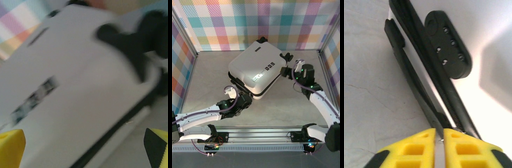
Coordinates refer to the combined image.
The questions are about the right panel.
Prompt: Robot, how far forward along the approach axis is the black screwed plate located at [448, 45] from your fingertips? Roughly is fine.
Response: 3 in.

